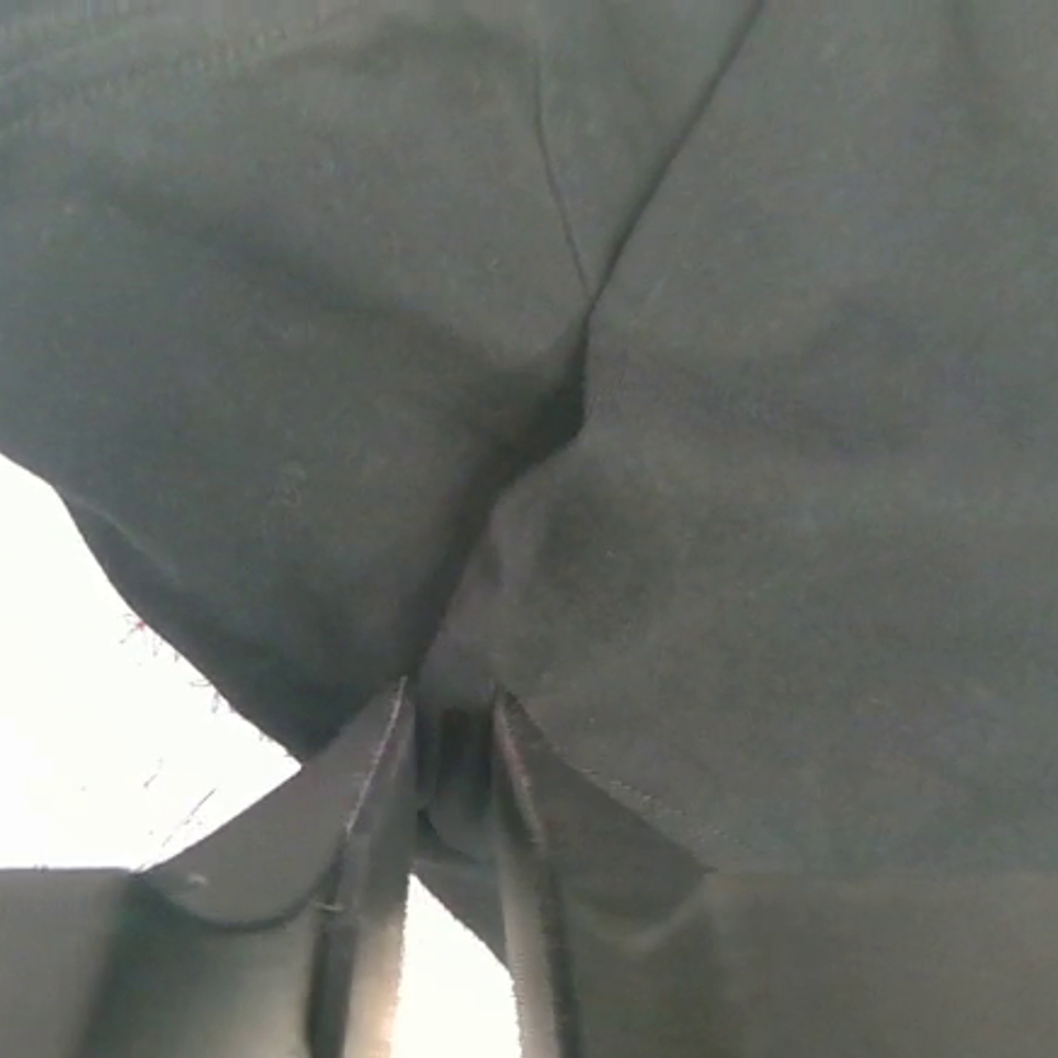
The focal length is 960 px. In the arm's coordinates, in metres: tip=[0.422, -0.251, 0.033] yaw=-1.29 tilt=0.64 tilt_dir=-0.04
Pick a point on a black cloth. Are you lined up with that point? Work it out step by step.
Black cloth: pixel (736, 382)
Spot straight below the gripper: (441, 694)
Error right in the image ≈ 0.045 m
Error up in the image ≈ 0.049 m
Image right, in the arm's axes = (cos(yaw), sin(yaw)) = (cos(-1.29), sin(-1.29)) = (0.277, -0.961)
Image up, in the arm's axes = (-sin(yaw), cos(yaw)) = (0.961, 0.277)
Move = error right * image right + error up * image up = 0.045 * (0.277, -0.961) + 0.049 * (0.961, 0.277) = (0.060, -0.030) m
Goal = tip + move = (0.422, -0.251) + (0.060, -0.030) = (0.482, -0.281) m
Length of the move = sqrt(0.060^2 + (-0.030)^2) = 0.067 m
Lined up (within 0.02 m)? 0.067 >= 0.02, so no
